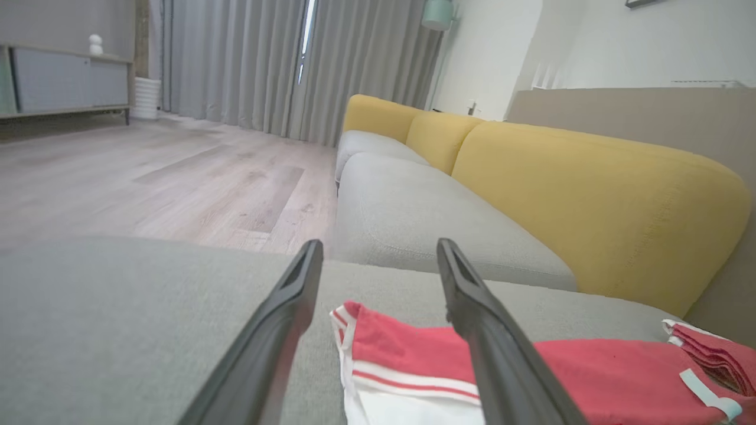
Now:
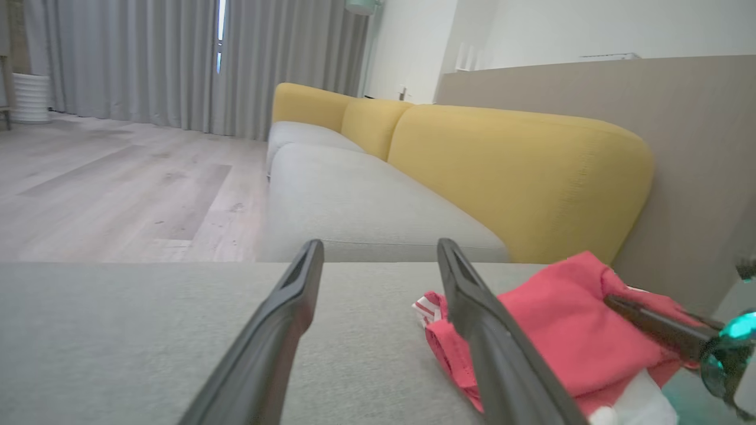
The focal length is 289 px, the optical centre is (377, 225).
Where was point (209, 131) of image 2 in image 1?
[286, 135]
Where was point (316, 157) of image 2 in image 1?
[386, 168]
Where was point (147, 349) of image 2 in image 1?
hidden
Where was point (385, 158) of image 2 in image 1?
[449, 172]
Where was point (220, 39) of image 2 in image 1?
[303, 52]
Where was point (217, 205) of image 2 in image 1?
[290, 204]
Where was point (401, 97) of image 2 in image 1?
[470, 111]
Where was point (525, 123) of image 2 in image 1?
[606, 149]
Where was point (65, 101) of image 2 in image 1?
[170, 102]
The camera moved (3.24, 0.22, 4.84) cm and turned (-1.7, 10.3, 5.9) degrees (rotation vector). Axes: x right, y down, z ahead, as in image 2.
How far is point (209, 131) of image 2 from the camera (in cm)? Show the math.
In image 1: (286, 135)
Lens distortion: small
With the camera's turn undone = (286, 135) rotated by (1.7, -10.3, -5.9) degrees = (213, 131)
Shift in x = 213 - 209 = 4 px, too small to triangulate
Depth ≈ 310.2 cm
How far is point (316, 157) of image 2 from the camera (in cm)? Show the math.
In image 1: (386, 168)
Lens distortion: small
With the camera's turn undone = (386, 168) rotated by (1.7, -10.3, -5.9) degrees = (327, 160)
Shift in x = 327 - 316 = 11 px
Pixels from centre = 327 - 377 = -50 px
Depth = (focal length * move right - pixels from centre * move ahead) / shift = (289 * 3.24 - (-50) * 4.84) / 11 = (936.36 - (-242)) / 11 = 1178.36 / 11 = 107.1 cm
